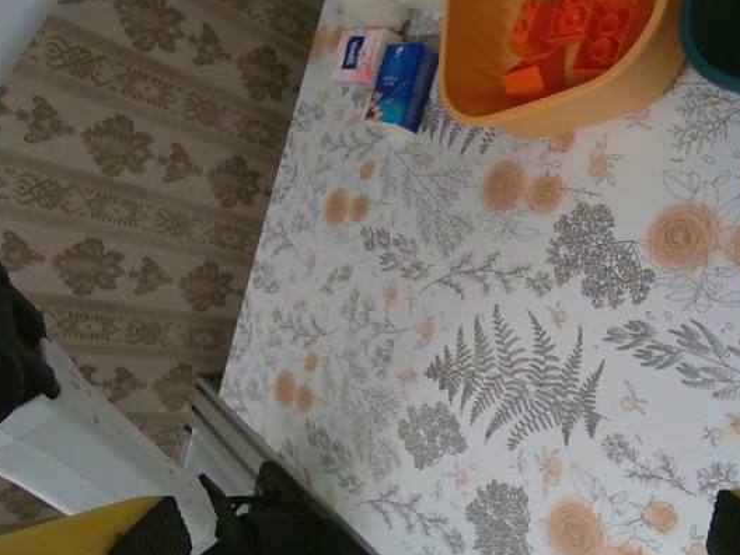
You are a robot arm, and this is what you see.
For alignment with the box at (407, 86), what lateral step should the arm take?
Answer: left by 2.9 cm
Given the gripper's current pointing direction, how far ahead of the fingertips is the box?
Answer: around 44.5 cm
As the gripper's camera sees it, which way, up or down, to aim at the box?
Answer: up
